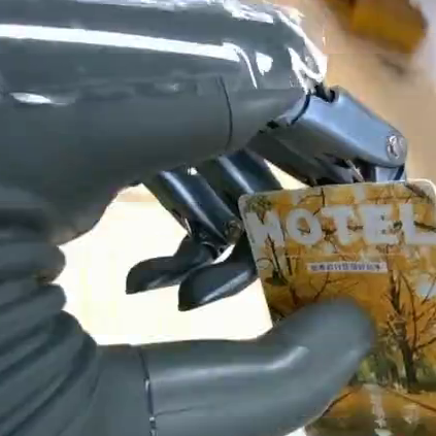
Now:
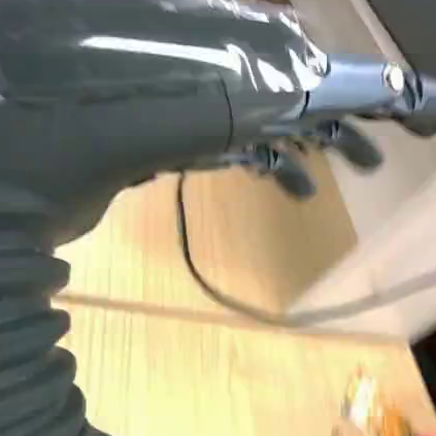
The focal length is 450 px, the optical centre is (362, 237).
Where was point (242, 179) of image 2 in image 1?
[368, 104]
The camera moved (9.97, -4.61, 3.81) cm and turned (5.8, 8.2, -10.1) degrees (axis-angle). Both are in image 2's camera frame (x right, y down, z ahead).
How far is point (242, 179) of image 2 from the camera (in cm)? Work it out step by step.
Match in image 1: (368, 104)
Lens distortion: small
With the camera's turn undone = (368, 104) rotated by (-5.8, -8.2, 10.1) degrees = (323, 149)
Shift in x = 323 - 242 = 81 px
Pixels from centre = 323 - 362 = -39 px
Depth = (focal length * move right - pixels from centre * move ahead) / shift = (450 * 9.97 - (-39) * 3.81) / 81 = (4486.5 - (-148.59)) / 81 = 4635.09 / 81 = 57.2 cm
